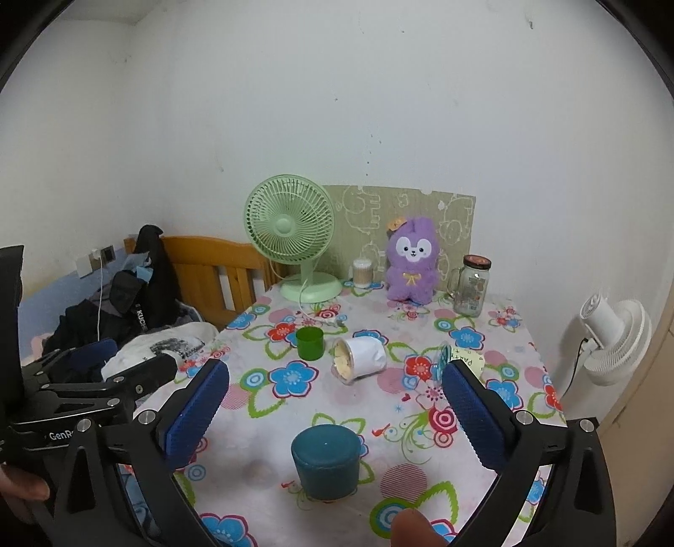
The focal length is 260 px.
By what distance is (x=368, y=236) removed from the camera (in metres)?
0.736

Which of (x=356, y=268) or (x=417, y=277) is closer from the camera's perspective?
(x=417, y=277)

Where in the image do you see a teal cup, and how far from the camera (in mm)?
(326, 460), 188 mm

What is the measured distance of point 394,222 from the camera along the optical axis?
2.198 ft

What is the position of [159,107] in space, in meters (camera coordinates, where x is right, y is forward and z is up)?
(-0.748, 0.711, 0.769)

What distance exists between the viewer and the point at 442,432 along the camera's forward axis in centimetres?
30.8

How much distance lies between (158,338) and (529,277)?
114.6 cm

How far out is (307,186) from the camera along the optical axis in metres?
0.528

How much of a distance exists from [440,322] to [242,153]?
0.773 meters

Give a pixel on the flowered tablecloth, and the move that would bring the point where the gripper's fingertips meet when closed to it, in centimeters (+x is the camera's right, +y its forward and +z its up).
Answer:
(295,420), offset (-6.0, 21.5, -16.1)

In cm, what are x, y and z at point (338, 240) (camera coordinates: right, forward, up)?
(1.1, 76.7, 14.2)

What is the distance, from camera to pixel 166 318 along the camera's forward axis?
2.988 feet

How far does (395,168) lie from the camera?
0.634 m

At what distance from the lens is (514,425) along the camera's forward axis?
2.39 inches

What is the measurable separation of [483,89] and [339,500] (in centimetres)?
90.6

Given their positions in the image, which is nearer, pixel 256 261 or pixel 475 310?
pixel 475 310

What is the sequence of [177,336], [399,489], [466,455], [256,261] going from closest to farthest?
[399,489], [466,455], [177,336], [256,261]

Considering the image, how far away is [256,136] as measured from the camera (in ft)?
2.267

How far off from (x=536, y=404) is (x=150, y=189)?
1.466 meters
